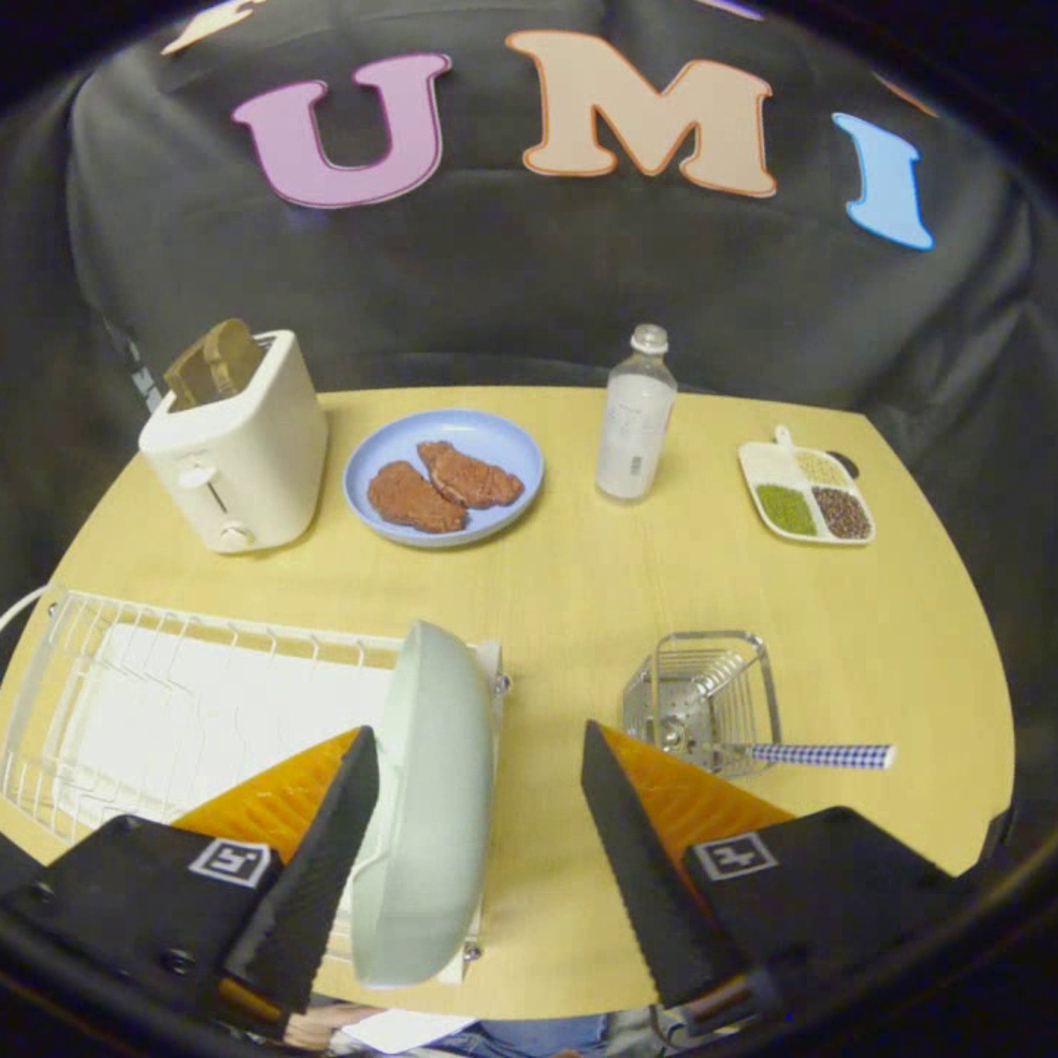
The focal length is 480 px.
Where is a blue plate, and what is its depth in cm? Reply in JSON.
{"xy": [487, 435], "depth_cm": 53.5}
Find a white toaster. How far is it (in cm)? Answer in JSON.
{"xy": [232, 450], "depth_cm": 35.4}
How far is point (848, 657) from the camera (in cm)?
34.0
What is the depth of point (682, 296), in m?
0.561
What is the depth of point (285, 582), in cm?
43.6
